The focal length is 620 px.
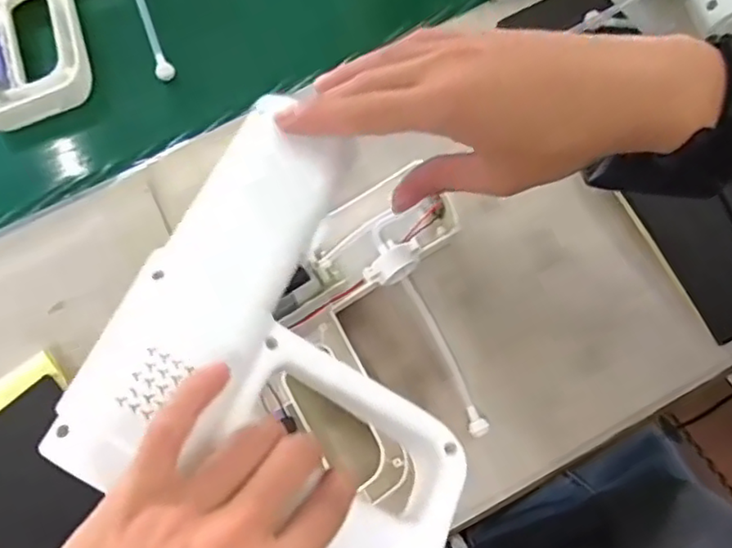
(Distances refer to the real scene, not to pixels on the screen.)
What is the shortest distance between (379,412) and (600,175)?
171 millimetres

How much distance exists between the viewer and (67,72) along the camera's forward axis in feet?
1.62

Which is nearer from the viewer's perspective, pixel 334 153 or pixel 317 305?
pixel 334 153

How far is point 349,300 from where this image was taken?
426 mm

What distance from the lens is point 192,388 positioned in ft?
0.78

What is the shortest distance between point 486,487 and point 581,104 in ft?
0.86

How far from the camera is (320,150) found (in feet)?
1.08

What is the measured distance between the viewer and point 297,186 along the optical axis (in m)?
0.32

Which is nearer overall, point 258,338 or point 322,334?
point 258,338

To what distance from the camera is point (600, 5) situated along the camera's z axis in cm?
52.0

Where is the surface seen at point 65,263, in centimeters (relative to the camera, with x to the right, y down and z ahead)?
(-22.3, -0.8, 46.7)

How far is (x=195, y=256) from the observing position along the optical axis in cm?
29.2

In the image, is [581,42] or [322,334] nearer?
[581,42]

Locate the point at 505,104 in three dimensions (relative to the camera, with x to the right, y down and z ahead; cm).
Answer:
(6.4, -7.7, 28.8)

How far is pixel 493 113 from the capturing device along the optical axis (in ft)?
0.95

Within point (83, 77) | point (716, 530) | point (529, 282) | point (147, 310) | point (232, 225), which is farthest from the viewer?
point (83, 77)

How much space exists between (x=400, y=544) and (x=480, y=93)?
21.0cm

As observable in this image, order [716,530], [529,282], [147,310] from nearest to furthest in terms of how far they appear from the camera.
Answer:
[147,310]
[716,530]
[529,282]

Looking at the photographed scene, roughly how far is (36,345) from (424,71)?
0.34 metres

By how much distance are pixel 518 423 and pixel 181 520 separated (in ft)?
0.94

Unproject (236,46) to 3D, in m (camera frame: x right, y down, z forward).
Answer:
(-0.149, -0.264, 0.734)

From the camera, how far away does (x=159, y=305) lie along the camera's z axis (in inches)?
10.89

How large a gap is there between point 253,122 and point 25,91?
11.14 inches
